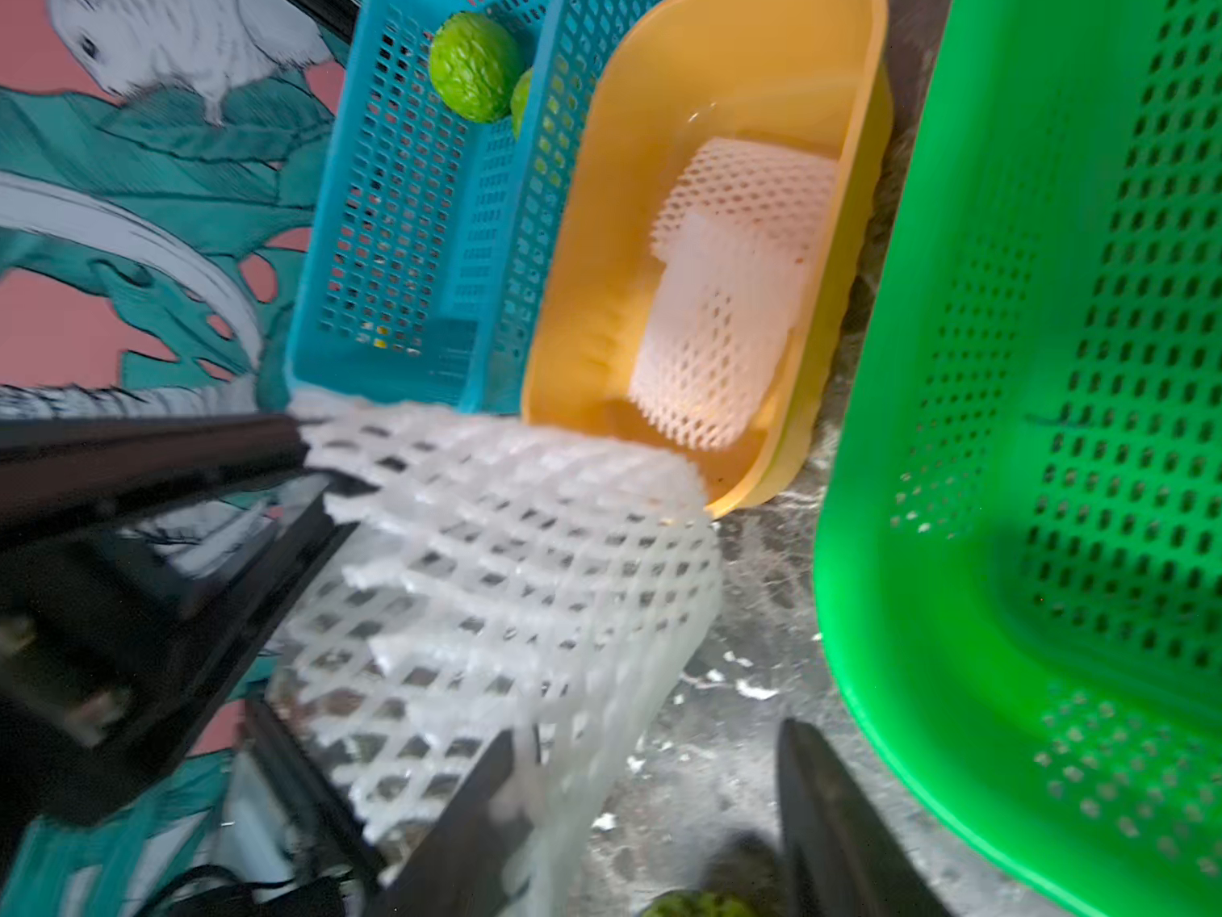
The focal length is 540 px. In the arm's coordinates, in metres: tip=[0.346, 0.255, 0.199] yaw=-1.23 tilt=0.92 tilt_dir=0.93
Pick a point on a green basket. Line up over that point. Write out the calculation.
Green basket: at (1123, 565)
Where the gripper would land: (825, 691)
Error right in the picture ≈ 0.080 m
Error up in the picture ≈ 0.037 m
Picture right, in the arm's axes = (cos(yaw), sin(yaw)) = (cos(-1.23), sin(-1.23)) = (0.334, -0.942)
Picture up, in the arm's axes = (-sin(yaw), cos(yaw)) = (0.942, 0.334)
Move = error right × picture right + error up × picture up = 0.080 × (0.334, -0.942) + 0.037 × (0.942, 0.334) = (0.062, -0.063) m
Target = tip + move = (0.346, 0.255) + (0.062, -0.063) = (0.408, 0.192) m
Length of the move = √(0.062² + (-0.063)²) = 0.088 m
Already lined up (within 0.02 m)? 0.088 ≥ 0.02, so no
